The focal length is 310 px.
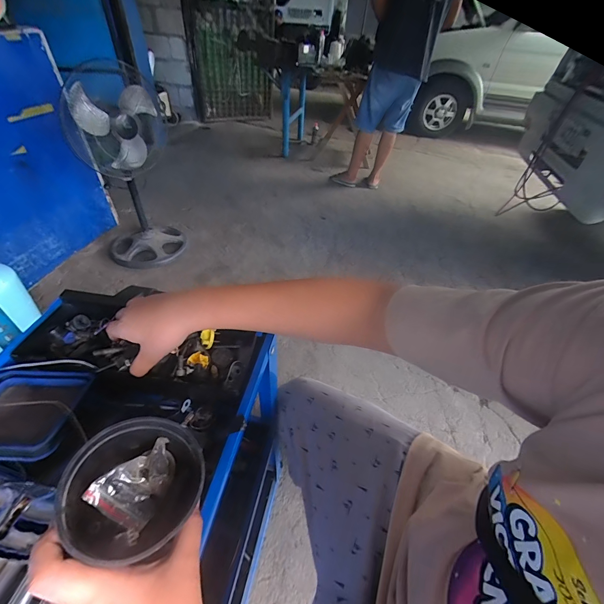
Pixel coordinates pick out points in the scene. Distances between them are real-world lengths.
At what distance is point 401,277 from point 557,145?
101.5cm

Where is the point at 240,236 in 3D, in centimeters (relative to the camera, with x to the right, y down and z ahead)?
(-39.0, -41.3, 195.0)

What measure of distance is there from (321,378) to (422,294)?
0.971 m

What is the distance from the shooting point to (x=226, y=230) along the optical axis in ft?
6.363

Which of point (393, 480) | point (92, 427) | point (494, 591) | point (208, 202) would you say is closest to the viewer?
point (494, 591)

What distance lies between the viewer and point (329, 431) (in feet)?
1.653

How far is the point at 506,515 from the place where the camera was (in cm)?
22.3

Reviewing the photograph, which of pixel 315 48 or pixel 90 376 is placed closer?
pixel 90 376

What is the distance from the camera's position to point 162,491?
0.947 ft

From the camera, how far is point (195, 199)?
1858mm

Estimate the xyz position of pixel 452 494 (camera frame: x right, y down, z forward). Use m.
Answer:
(0.175, 0.225, 0.361)

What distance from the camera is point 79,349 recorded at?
445mm

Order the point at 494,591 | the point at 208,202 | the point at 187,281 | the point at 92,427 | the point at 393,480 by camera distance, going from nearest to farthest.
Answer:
1. the point at 494,591
2. the point at 92,427
3. the point at 393,480
4. the point at 187,281
5. the point at 208,202

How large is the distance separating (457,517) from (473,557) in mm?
48

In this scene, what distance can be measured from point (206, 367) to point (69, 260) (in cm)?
155.0

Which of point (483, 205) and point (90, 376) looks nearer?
point (90, 376)

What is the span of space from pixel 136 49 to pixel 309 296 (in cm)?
264.6

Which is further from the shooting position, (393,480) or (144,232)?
(144,232)

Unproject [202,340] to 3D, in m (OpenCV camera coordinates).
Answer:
(-0.141, 0.055, 0.439)

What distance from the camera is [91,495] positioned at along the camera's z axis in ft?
0.870

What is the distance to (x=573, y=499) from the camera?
0.176 metres

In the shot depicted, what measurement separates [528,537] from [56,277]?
1.833 m

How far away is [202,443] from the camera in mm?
373
